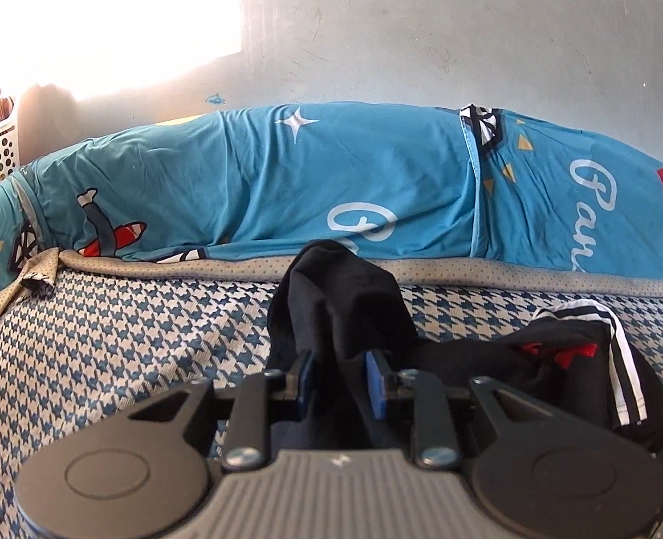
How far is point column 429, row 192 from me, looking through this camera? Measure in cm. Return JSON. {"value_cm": 33.2}
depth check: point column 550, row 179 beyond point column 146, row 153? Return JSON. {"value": false}
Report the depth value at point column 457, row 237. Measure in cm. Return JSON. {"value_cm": 34.3}
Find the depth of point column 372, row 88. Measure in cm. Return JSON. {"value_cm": 36.8}
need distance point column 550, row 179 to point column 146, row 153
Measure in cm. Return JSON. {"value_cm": 49.0}
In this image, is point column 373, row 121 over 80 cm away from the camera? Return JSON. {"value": false}
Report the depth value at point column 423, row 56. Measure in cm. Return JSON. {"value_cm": 33.8}
